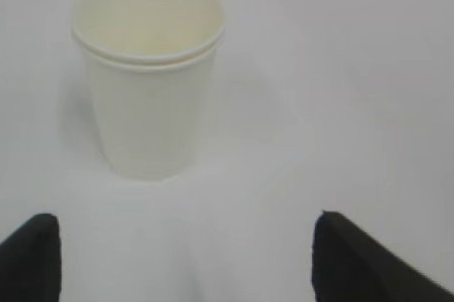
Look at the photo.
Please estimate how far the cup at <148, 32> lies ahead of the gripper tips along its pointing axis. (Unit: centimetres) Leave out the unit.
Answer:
16.4
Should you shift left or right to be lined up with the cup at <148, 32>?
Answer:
left
